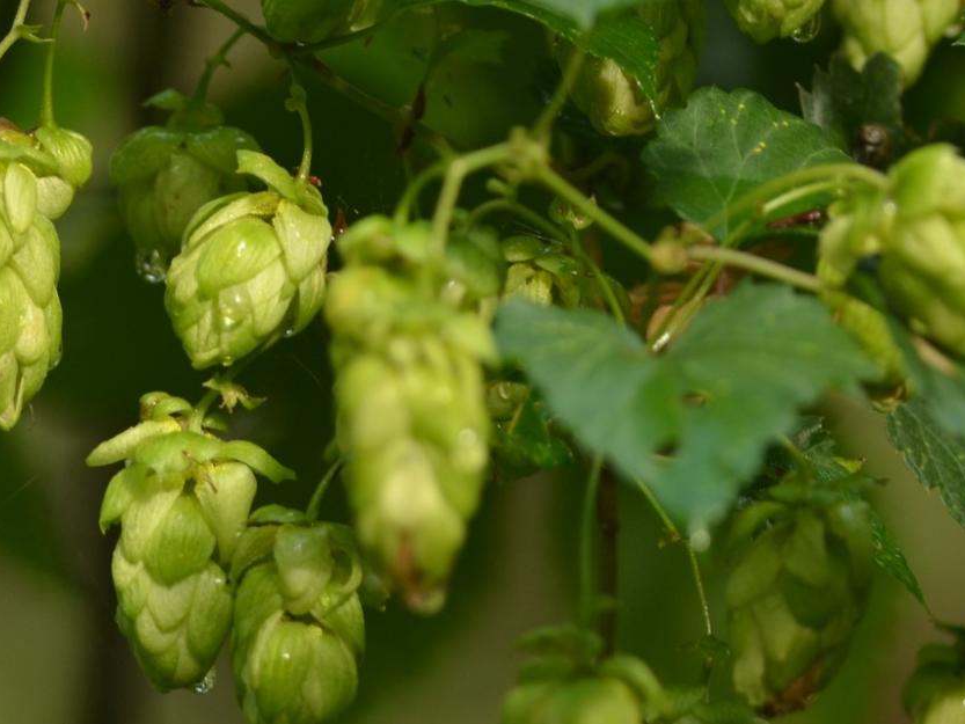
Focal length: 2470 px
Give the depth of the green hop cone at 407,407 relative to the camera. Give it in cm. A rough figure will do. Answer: 23 centimeters
